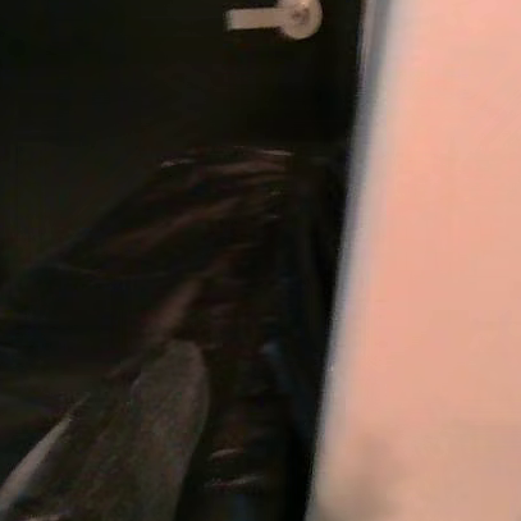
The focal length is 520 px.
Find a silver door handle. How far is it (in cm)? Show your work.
Pixel: (280, 14)
Endpoints: (225, 14), (321, 14)
Size in pixels = 321 - 225 = 96 px
Real size ~ 11.8 cm
Depth = focal length * real size / size in pixels = 520 * 11.8 / 96 = 63.9 cm
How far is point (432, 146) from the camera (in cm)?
6.1
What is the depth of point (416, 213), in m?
0.07
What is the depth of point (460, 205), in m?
0.06
